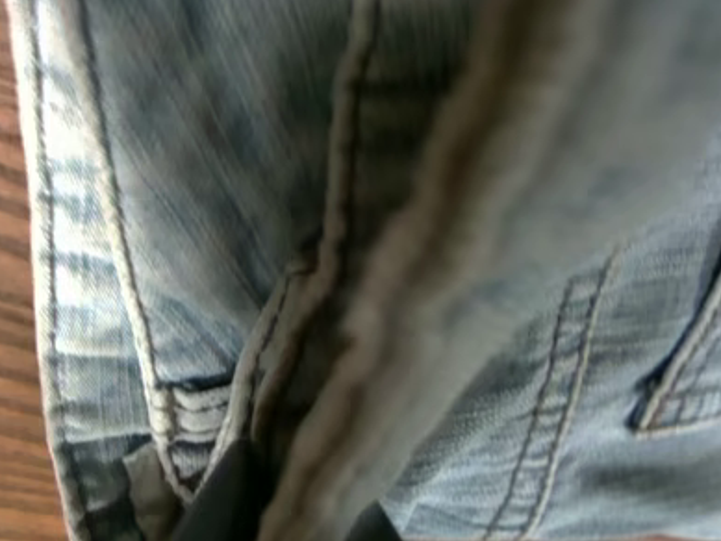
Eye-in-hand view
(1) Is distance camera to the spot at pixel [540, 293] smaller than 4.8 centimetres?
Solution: No.
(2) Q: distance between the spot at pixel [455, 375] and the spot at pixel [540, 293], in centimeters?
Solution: 2.2 centimetres.
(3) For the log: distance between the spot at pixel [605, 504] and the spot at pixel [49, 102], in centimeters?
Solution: 16.8 centimetres.
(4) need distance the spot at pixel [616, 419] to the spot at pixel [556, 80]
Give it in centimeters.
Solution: 8.9 centimetres.
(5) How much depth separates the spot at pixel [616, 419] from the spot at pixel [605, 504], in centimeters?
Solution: 2.6 centimetres.
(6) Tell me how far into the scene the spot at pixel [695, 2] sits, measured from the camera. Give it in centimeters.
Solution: 8.9 centimetres.
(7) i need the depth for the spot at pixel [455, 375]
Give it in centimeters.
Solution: 12.1 centimetres.
